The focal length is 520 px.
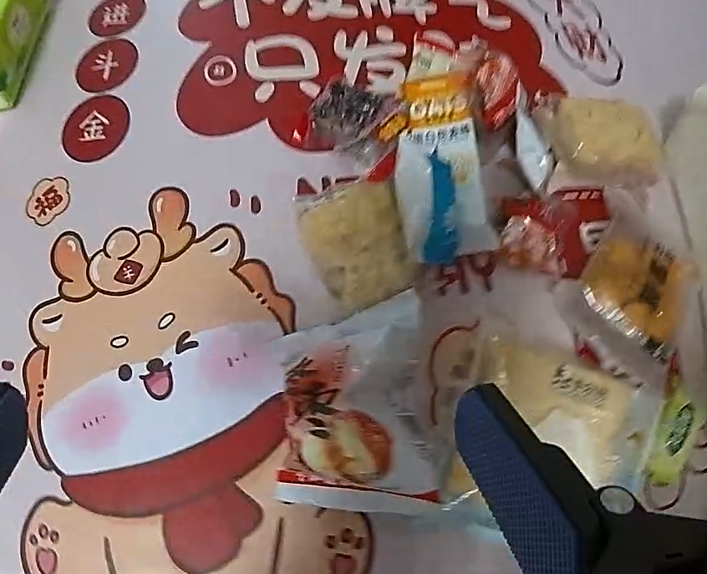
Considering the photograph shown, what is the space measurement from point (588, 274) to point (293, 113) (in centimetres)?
23.4

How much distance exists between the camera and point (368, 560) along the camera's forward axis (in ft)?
0.875

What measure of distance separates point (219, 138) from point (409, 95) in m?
0.137

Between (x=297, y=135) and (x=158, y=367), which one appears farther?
(x=297, y=135)

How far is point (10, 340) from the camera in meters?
0.278

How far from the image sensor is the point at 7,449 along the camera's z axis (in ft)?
0.286

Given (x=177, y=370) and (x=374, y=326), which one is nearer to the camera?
(x=374, y=326)

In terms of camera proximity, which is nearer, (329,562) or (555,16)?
(329,562)

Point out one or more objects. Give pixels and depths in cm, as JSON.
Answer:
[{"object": "bun packet", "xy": [348, 421], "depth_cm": 22.8}]

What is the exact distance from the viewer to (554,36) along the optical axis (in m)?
0.425

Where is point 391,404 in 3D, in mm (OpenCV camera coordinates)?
(20, 57, 248)

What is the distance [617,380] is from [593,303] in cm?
5.1

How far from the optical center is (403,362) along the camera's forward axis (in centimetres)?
25.3

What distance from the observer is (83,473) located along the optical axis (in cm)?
26.0

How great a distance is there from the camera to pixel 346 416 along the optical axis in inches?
8.99

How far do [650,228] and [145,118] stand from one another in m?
0.377

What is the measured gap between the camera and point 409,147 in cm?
29.5

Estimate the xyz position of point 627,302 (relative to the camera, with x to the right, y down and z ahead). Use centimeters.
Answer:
(17.5, 1.3, 29.2)
